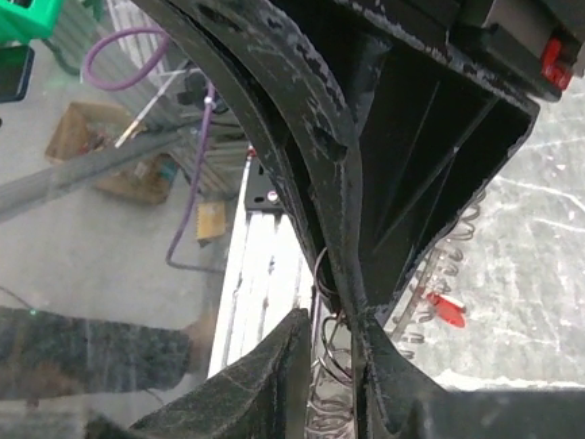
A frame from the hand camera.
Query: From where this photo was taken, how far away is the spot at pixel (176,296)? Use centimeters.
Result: 53.0 centimeters.
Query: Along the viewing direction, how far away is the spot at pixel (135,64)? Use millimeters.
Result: 680 millimeters.
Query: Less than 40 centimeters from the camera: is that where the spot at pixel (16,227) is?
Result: Nope.
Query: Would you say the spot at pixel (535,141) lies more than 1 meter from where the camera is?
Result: Nope.
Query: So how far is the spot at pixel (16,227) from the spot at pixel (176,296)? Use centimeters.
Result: 23.3 centimeters.
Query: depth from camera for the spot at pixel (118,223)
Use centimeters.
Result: 59.0 centimeters.
